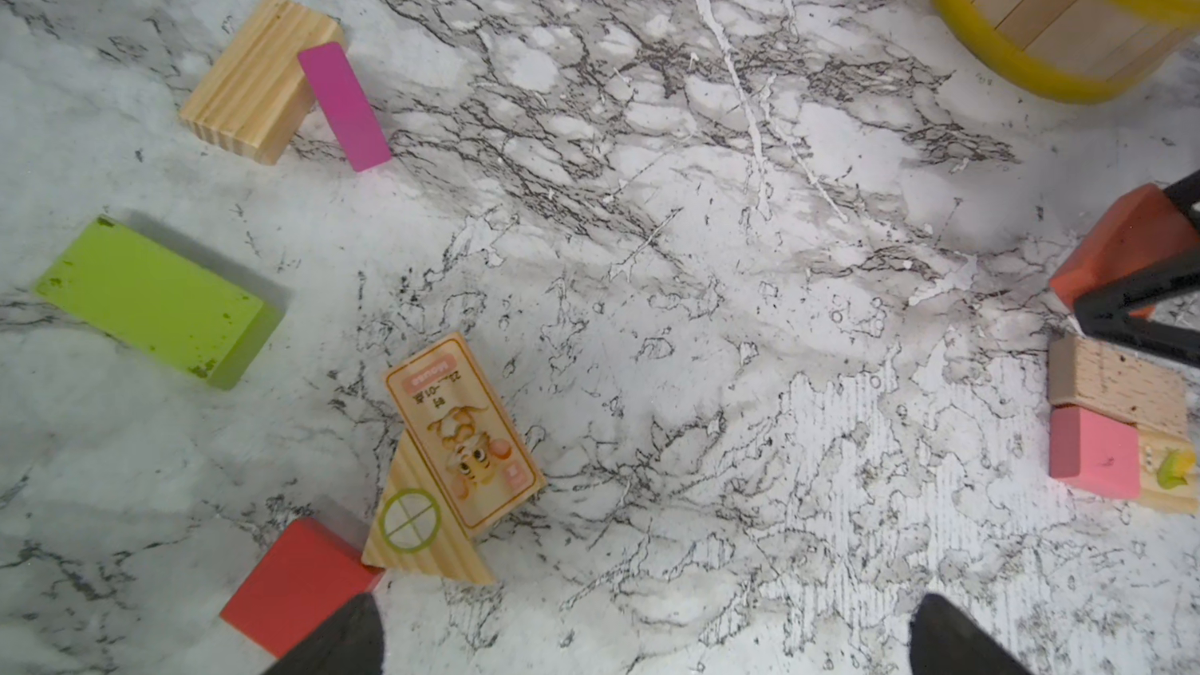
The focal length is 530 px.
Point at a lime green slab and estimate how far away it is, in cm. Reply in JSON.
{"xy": [118, 281], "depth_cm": 17.2}
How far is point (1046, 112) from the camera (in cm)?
30.0
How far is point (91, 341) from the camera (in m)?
0.18
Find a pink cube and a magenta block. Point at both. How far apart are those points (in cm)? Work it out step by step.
Pink cube: pixel (1096, 463), depth ≈ 22.6 cm
Magenta block: pixel (325, 65), depth ≈ 19.0 cm
Gap in the image plane ≈ 33.6 cm
Depth gap = 22.6 − 19.0 = 3.6 cm
Straight-line distance = √(gap in the image plane² + depth gap²) = √(33.6² + 3.6²) = 33.8 cm
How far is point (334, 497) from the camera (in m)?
0.18
